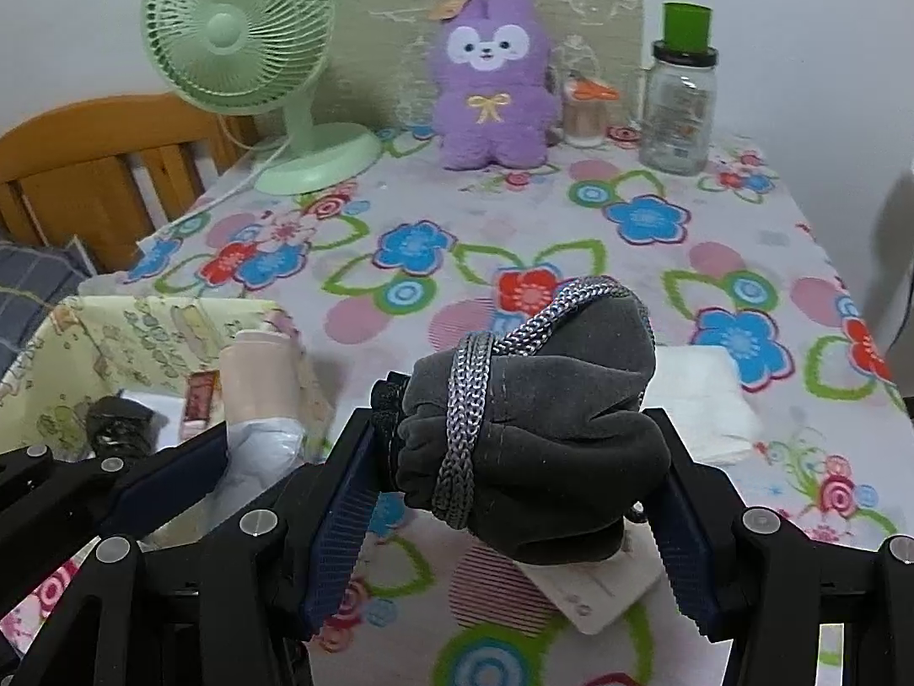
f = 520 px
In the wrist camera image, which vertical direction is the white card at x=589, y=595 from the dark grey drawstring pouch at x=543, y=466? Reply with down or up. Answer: Down.
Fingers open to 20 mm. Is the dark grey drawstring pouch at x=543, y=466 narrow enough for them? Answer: No.
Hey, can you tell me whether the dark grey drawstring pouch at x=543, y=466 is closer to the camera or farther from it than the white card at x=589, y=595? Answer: Closer.
